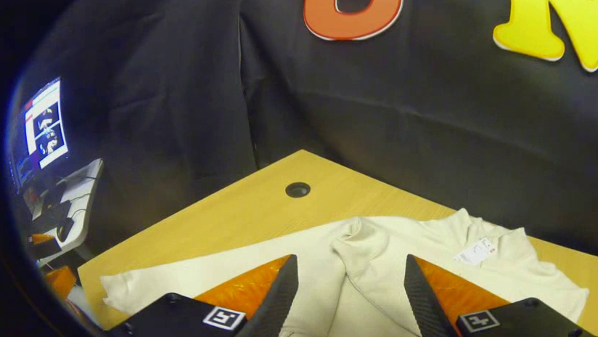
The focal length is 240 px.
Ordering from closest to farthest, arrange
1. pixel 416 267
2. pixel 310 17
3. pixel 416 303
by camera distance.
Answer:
pixel 416 303 → pixel 416 267 → pixel 310 17

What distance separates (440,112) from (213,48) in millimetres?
675

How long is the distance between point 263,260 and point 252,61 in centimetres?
64.7

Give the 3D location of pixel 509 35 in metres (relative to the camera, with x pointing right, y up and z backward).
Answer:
(0.297, 0.235, -0.182)

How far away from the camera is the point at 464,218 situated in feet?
1.148

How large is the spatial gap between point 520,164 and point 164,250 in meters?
0.677

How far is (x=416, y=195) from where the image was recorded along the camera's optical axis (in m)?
0.461

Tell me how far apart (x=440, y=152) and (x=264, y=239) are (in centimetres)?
37.2

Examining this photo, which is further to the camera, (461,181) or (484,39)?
(461,181)

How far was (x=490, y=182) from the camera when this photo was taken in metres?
0.314

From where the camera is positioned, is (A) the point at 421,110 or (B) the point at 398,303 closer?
(B) the point at 398,303

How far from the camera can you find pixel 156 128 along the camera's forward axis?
0.698 meters

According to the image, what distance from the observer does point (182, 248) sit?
1.259ft

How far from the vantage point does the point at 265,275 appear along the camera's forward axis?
12.3cm

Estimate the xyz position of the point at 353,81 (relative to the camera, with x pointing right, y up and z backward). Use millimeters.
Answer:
(111, 215, -463)

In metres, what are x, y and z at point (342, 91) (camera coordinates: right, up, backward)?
(0.092, 0.199, -0.499)

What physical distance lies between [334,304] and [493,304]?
0.751ft

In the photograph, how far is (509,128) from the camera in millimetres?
252

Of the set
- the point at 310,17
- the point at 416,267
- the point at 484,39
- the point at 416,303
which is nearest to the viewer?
the point at 416,303

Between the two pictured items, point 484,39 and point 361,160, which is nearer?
point 484,39

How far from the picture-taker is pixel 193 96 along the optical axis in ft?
2.166

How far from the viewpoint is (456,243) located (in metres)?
0.309

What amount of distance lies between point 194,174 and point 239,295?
76.0 cm
